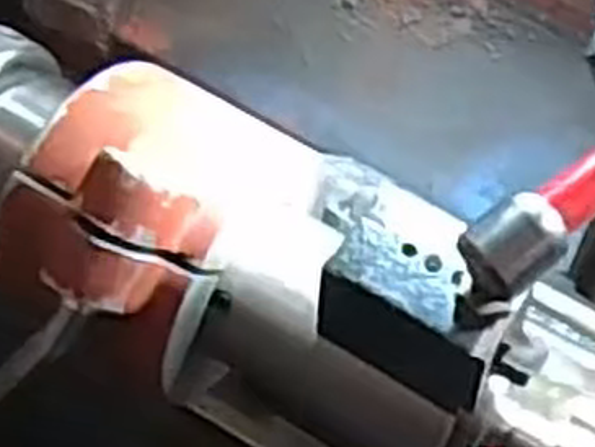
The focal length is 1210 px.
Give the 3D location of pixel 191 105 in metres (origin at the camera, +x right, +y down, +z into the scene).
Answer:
(-0.031, -0.035, 0.362)

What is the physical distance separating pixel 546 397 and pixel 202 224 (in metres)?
0.125

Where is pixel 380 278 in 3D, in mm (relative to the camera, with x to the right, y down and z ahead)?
(20, 13, 291)

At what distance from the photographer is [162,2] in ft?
1.825

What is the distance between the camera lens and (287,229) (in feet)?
1.179

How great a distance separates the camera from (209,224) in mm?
324

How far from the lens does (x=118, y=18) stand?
57.0 centimetres

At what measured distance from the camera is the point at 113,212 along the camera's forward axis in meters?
0.305

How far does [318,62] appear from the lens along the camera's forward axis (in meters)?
0.534

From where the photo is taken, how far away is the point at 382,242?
29.8 centimetres

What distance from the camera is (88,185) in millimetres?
312

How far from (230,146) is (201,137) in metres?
0.010

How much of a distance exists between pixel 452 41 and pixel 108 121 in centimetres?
18.6

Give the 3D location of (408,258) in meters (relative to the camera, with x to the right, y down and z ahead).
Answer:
(0.027, 0.009, 0.295)

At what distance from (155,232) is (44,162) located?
48 mm

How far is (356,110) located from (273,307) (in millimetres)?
214

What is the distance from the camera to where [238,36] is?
1.805 feet
